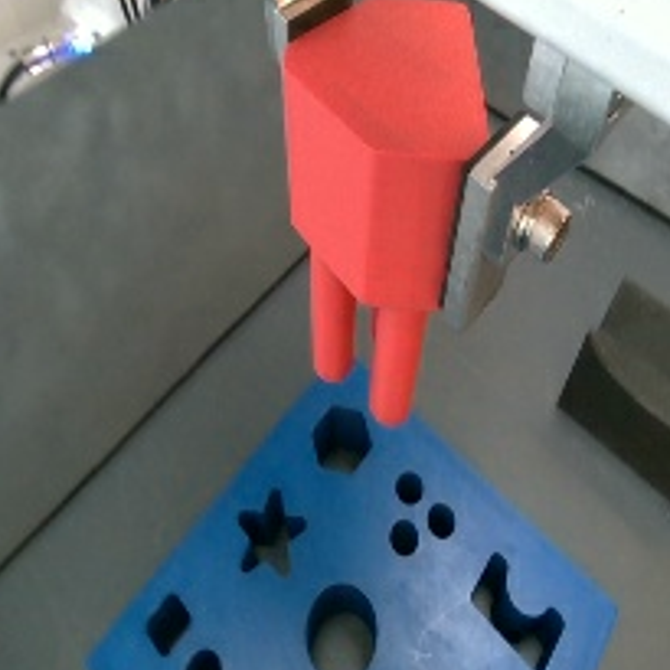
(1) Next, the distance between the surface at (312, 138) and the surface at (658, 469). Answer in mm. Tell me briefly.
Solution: The distance is about 370 mm.
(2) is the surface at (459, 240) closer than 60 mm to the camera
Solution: no
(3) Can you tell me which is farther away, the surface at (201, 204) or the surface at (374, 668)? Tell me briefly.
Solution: I think the surface at (201, 204).
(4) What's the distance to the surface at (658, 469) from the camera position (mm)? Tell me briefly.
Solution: I'd estimate 381 mm.
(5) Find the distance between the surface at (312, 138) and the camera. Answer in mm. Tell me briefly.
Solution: 137 mm.
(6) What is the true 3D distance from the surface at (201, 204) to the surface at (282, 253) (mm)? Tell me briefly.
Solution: ~85 mm
